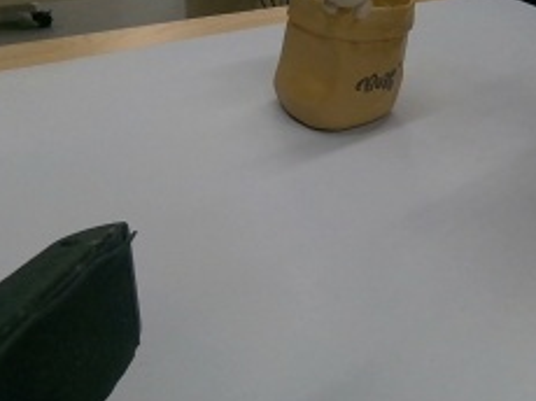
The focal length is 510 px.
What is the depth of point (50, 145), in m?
0.280
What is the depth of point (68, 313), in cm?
6.9
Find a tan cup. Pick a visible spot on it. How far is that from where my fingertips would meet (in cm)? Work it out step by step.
Where the fingertips would meet: at (367, 243), depth ≈ 11.4 cm
Tan cup: at (339, 71), depth ≈ 29.8 cm
Forward = object depth - fingertip depth = 29.8 - 11.4 = 18.4 cm
Right of the fingertips ≈ -0.1 cm
Down from the fingertips ≈ -8.9 cm
Straight-line distance = √(forward² + right² + down²) = √(18.4² + (-0.1)² + (-8.9)²) = 20.4 cm
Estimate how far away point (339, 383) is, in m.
0.185
